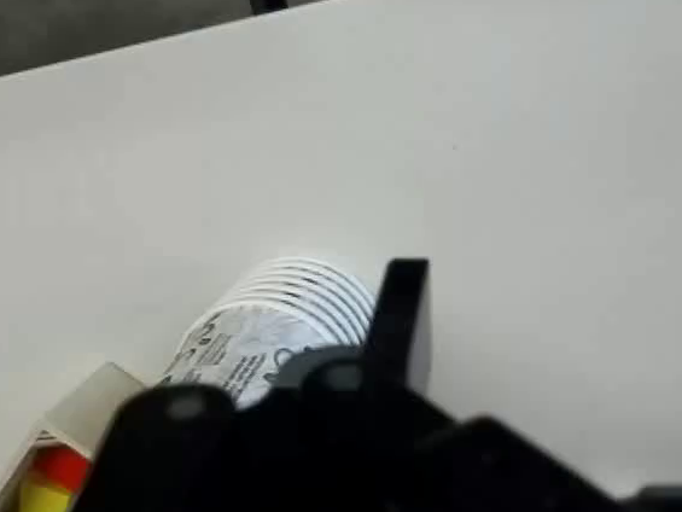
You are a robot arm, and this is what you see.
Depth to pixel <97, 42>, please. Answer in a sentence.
The photo places pixel <97, 42> at a depth of 138.1 centimetres.
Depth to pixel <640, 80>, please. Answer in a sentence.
The photo places pixel <640, 80> at a depth of 39.1 centimetres.
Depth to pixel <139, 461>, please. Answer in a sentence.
The photo places pixel <139, 461> at a depth of 10.5 centimetres.
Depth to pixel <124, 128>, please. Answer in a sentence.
The photo places pixel <124, 128> at a depth of 47.8 centimetres.
